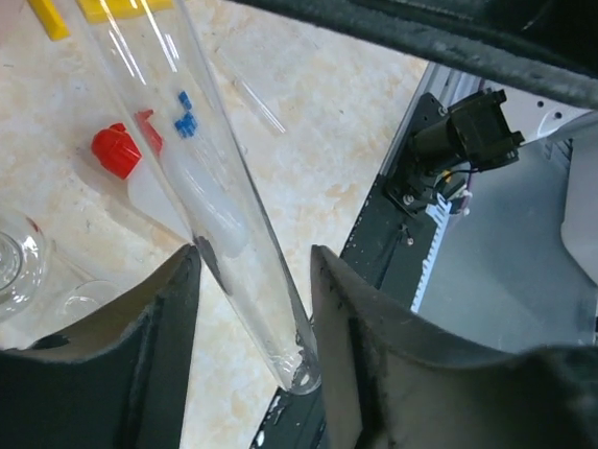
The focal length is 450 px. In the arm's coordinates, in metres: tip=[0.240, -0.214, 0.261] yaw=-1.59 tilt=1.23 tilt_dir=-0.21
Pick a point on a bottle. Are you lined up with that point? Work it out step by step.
Bottle: at (115, 150)
Where the gripper would land if it went straight down: (253, 257)
Gap right in the image: about -0.013 m
Gap up in the image: about 0.116 m
Image right, in the arm's axes = (cos(yaw), sin(yaw)) = (cos(-1.59), sin(-1.59)) = (-0.019, -1.000)
Image up, in the arm's axes = (-sin(yaw), cos(yaw)) = (1.000, -0.019)
Move = gap right * image right + gap up * image up = -0.013 * (-0.019, -1.000) + 0.116 * (1.000, -0.019) = (0.116, 0.011) m
New position = tip + move = (0.240, -0.214) + (0.116, 0.011) = (0.356, -0.203) m
Distance to move = sqrt(0.116^2 + 0.011^2) = 0.117 m
Lined up (within 0.02 m)? 0.117 >= 0.02, so no
